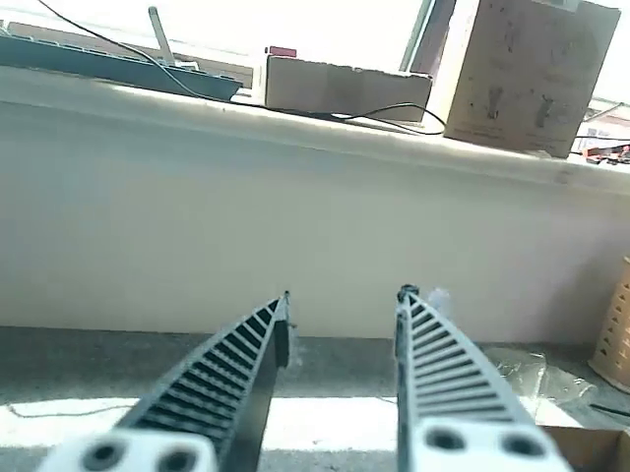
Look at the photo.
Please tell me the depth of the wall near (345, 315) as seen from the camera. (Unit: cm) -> Its depth is about 57.5cm.
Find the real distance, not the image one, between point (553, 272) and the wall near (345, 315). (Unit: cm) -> I get 29.7cm.
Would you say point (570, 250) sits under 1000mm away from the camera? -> Yep
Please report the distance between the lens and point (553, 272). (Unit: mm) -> About 613mm.
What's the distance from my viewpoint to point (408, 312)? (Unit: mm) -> It's 116mm away.
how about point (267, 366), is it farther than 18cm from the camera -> Nope
